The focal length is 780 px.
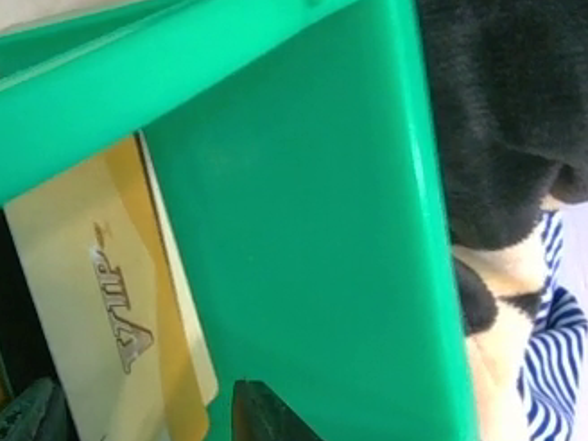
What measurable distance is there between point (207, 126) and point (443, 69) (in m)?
0.059

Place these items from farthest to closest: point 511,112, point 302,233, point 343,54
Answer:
point 511,112, point 302,233, point 343,54

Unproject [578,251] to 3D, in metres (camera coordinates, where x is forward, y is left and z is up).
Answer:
(0.497, -0.168, -0.020)

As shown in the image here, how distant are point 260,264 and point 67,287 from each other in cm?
5.2

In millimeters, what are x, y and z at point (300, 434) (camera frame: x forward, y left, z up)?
(111, -1, -31)

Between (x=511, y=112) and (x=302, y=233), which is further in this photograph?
(x=511, y=112)

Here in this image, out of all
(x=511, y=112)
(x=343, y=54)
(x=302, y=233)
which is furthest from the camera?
(x=511, y=112)

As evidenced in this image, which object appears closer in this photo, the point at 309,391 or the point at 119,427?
the point at 119,427

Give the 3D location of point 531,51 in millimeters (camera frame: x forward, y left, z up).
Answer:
(187, -52, 37)

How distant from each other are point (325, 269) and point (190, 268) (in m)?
0.038

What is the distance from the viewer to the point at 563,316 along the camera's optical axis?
0.404 metres

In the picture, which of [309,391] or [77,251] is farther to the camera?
[309,391]

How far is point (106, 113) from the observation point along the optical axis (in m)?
0.087

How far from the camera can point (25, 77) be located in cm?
7.9

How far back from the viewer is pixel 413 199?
159 millimetres

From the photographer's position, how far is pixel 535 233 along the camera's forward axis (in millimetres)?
242

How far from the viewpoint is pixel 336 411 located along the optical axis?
18.8cm

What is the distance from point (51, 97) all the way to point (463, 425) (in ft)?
0.435

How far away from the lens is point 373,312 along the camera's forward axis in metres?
0.175

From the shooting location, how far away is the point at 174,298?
18.6 centimetres

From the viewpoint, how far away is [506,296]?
25.6 cm

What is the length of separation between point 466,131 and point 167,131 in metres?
0.076
